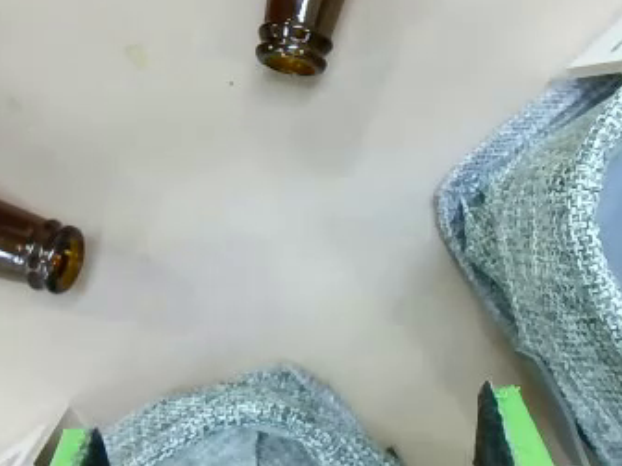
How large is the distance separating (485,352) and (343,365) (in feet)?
0.18

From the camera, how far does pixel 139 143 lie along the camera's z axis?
266mm

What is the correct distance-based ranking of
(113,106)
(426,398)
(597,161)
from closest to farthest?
(597,161) → (426,398) → (113,106)

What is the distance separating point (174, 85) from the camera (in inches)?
10.54

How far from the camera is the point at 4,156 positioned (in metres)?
0.27

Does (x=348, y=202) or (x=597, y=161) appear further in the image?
(x=348, y=202)

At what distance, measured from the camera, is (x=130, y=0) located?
10.80 inches

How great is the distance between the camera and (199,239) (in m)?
0.26

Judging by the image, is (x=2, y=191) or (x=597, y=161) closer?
(x=597, y=161)

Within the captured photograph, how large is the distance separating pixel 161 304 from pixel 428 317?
0.338 feet

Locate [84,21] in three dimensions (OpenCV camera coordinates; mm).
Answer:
(-99, -95, 275)

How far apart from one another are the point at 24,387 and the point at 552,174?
0.723 feet

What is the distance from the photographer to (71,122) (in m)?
0.27

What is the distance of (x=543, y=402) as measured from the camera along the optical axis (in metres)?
0.24

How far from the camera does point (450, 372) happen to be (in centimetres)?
24.5

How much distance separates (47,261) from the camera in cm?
22.7

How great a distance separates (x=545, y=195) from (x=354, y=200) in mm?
112

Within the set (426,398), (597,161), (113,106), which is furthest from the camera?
(113,106)

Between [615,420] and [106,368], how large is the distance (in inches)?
7.47

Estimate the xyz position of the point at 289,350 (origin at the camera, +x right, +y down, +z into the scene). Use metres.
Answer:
(-0.008, 0.044, 0.251)

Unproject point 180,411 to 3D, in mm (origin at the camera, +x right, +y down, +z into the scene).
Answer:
(-37, 52, 187)

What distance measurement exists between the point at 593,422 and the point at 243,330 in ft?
0.45
